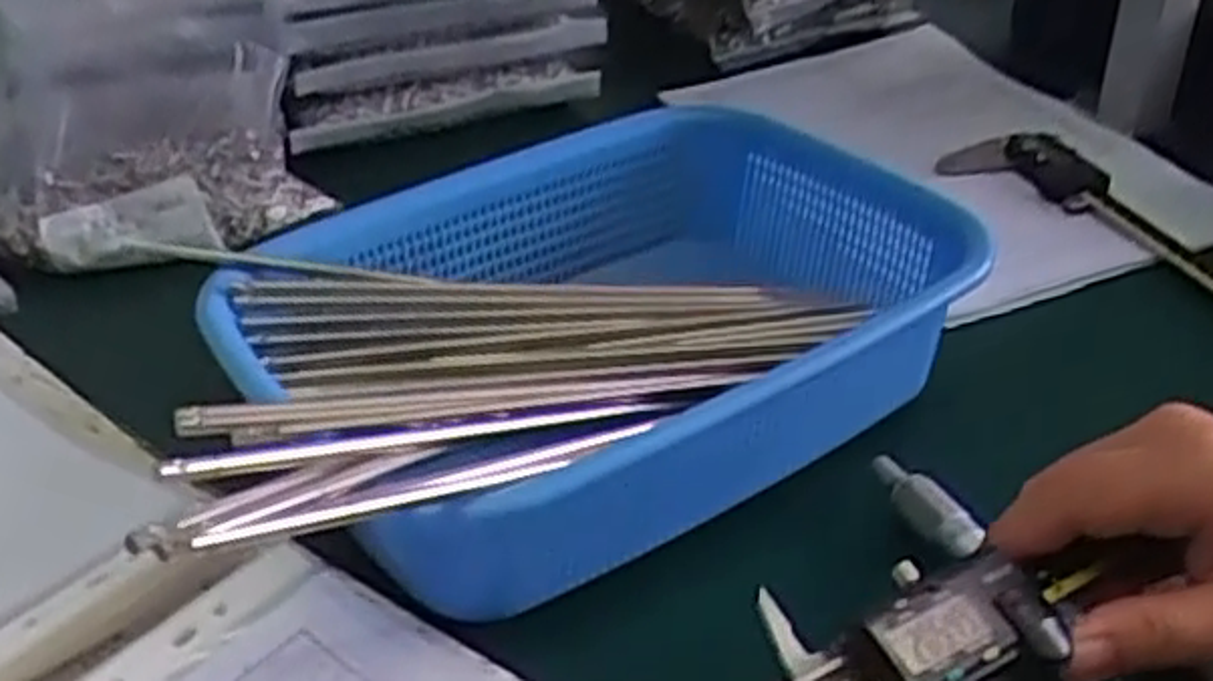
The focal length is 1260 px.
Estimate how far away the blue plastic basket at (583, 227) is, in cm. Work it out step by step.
Endpoints: (352, 531), (939, 336)
Actual span ≈ 25.4 cm
Span in pixels = √((939 − 352)² + (531 − 336)²) = 619 px
Distance from the camera = focal length × actual span / span in pixels = 1260 × 25.4 / 619 = 51.7 cm
